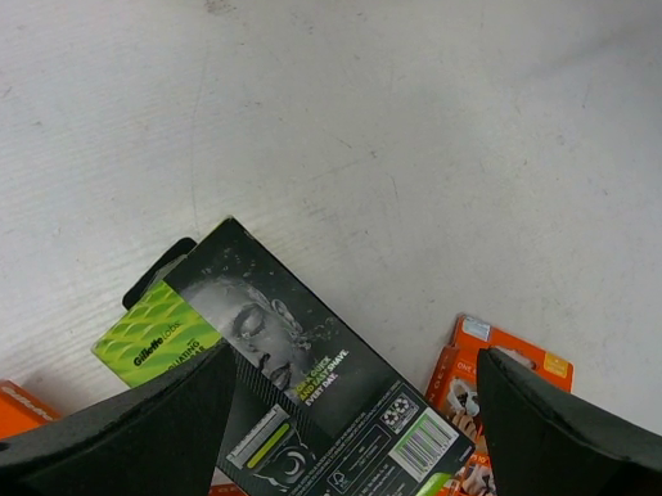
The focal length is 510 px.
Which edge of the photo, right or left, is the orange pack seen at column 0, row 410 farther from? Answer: right
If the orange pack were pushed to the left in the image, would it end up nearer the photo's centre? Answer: no
